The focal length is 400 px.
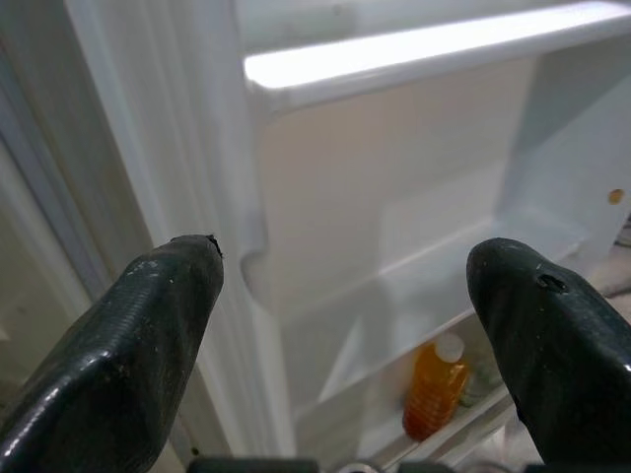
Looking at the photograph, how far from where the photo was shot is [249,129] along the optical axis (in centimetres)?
12.3

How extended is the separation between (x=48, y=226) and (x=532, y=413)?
0.194m

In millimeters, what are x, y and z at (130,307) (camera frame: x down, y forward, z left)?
(11, 64, 30)

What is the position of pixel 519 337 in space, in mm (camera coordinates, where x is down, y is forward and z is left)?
(20, 81, -41)

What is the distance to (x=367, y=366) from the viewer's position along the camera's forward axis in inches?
11.25

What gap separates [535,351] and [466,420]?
1.541ft

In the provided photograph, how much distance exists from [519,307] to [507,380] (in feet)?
0.062

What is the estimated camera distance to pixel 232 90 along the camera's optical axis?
0.115 metres

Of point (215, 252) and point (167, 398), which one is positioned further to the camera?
point (215, 252)

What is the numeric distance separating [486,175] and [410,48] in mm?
213

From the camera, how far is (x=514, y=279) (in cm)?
8.0

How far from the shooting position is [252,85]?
132 millimetres

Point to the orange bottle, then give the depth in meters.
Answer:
[434, 389], 0.467 meters

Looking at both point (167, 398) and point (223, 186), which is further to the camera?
point (223, 186)

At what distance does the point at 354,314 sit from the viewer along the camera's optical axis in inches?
12.28

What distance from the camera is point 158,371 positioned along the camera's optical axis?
0.222 feet

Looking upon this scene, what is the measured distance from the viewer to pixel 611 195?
13.76 inches

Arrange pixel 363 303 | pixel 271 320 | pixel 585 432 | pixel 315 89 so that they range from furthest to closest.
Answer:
pixel 363 303
pixel 271 320
pixel 315 89
pixel 585 432
